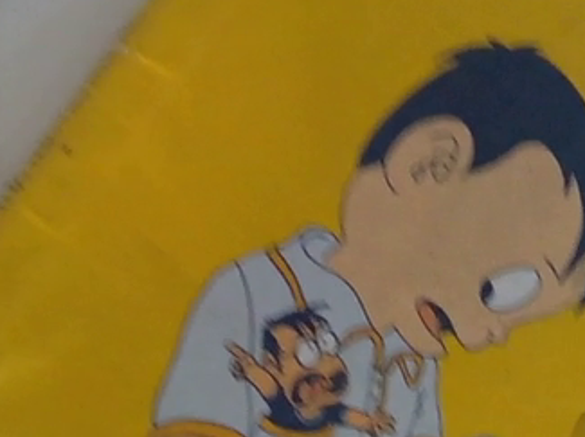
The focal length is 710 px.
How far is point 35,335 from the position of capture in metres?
0.097

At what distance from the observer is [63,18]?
0.357 feet

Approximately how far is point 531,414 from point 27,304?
0.275 ft

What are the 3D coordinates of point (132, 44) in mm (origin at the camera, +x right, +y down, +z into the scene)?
(-23, -26, 101)

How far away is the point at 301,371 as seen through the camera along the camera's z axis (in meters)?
0.111

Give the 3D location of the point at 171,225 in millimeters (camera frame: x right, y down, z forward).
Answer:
(-18, 1, 103)

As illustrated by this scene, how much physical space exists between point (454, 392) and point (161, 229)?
55mm

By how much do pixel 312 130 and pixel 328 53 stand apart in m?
0.012

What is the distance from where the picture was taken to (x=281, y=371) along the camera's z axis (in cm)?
11.0

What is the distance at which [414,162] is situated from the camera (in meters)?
0.115

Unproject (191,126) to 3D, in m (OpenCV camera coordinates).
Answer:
(-0.015, -0.014, 0.104)

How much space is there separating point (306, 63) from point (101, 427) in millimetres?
63

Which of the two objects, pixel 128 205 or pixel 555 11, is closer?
pixel 128 205

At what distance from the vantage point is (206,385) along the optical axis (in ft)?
0.349

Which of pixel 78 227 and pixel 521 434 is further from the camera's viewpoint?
pixel 521 434

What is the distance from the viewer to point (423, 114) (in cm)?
11.5

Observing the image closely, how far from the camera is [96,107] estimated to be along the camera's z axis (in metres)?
0.099

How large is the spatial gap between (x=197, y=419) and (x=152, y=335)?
1.5 centimetres

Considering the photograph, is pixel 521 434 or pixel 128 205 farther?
pixel 521 434

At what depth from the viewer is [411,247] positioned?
115 millimetres
